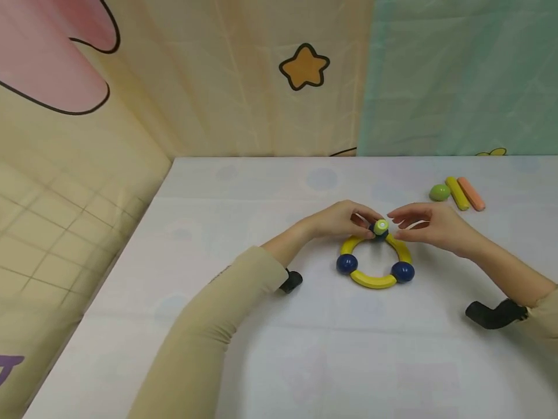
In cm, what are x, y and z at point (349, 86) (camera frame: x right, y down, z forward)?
(13.0, -25.1, 48.4)

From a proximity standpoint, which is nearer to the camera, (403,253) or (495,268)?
(495,268)

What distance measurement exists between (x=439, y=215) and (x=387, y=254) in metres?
0.126

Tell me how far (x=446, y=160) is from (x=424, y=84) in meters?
0.208

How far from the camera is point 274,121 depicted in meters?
0.564

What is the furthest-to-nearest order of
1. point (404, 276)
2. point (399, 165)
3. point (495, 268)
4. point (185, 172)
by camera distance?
point (185, 172) > point (399, 165) > point (404, 276) > point (495, 268)

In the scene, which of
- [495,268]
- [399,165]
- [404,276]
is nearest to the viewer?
[495,268]

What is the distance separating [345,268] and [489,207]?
0.309 meters

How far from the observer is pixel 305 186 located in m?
0.567

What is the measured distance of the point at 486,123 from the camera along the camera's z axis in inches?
19.08

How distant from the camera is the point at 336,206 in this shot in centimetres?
41.8

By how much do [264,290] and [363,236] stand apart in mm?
193

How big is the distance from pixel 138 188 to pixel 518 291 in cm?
66.7

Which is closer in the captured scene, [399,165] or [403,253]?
[403,253]

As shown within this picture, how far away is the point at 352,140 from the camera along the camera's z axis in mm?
579

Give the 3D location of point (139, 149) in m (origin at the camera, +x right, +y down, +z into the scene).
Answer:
(-0.282, -0.135, 0.597)

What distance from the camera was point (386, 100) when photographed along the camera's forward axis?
47.8 cm

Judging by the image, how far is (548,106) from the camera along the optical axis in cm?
43.2

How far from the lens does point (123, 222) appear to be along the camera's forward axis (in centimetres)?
58.7

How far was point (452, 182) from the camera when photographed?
501 millimetres

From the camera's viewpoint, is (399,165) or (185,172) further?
(185,172)

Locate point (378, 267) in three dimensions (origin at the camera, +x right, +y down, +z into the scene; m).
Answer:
(0.163, 0.105, 0.427)

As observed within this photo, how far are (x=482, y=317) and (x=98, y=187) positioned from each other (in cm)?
65.8
